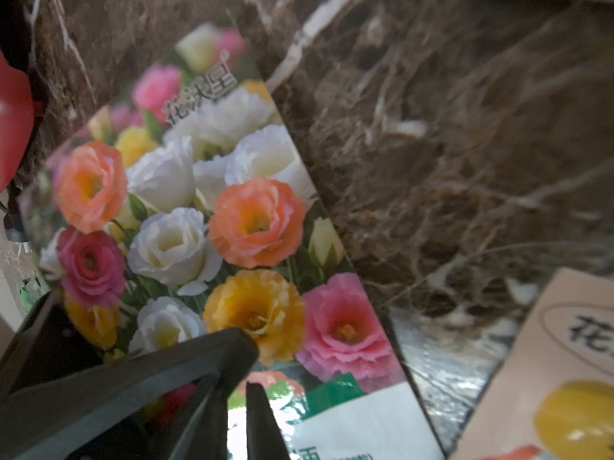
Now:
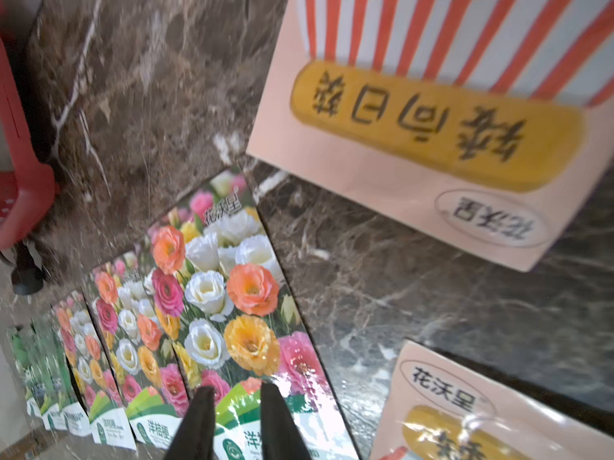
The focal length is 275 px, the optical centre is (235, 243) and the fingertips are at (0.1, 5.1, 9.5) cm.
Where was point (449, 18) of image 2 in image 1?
out of view
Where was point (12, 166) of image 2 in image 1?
out of view
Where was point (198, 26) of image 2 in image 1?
out of view
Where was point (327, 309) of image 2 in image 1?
[410, 225]
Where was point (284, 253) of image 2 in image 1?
[341, 140]
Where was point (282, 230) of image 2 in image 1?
[339, 99]
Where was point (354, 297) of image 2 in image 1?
[469, 198]
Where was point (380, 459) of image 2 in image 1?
out of view
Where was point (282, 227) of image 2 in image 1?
[340, 93]
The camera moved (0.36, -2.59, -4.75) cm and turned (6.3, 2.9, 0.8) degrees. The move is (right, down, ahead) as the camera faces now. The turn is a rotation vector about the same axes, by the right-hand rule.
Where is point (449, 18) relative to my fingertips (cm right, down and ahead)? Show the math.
Same point in image 1: out of view, so can't triangulate
Depth by eye: about 8.5 cm
Right of the camera: about 6.6 cm
Down from the camera: about -6.5 cm
From the fingertips = (right, down, depth) - fingertips = (6.6, -6.5, 8.5) - (0.1, 5.1, 9.5) = (6.5, -11.6, -1.0) cm
Is that point where the fingertips would close? no
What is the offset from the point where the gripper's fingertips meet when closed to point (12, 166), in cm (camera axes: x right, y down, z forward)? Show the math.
Same point in image 1: out of view, so can't triangulate
Depth by eye: about 23.8 cm
Right of the camera: about -19.4 cm
Down from the camera: about -6.2 cm
From the fingertips = (right, down, depth) - fingertips = (-19.4, -6.2, 23.8) - (0.1, 5.1, 9.5) = (-19.5, -11.3, 14.3) cm
Is that point where the fingertips would close? no
